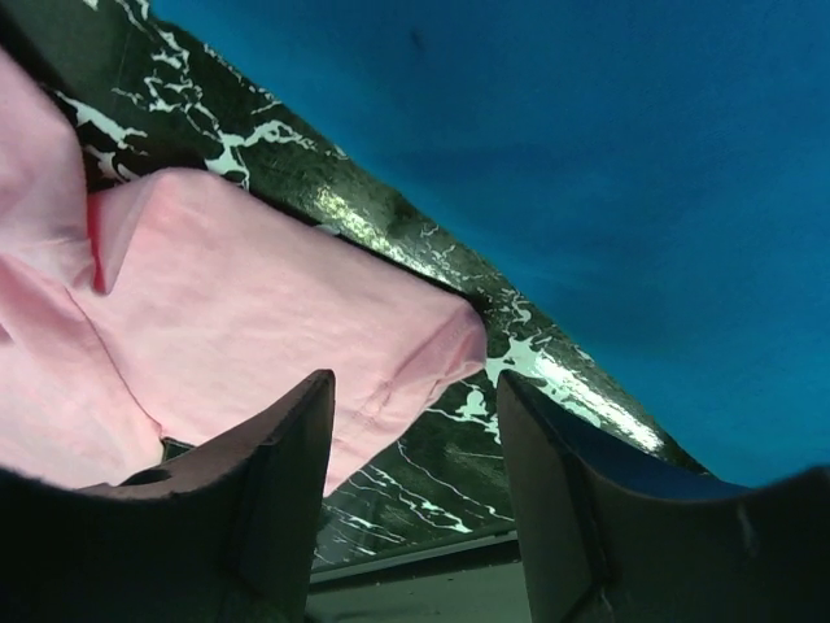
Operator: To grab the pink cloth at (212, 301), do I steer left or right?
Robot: Looks like left.
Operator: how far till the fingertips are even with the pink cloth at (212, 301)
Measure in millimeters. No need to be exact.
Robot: The pink cloth at (212, 301): 48 millimeters.
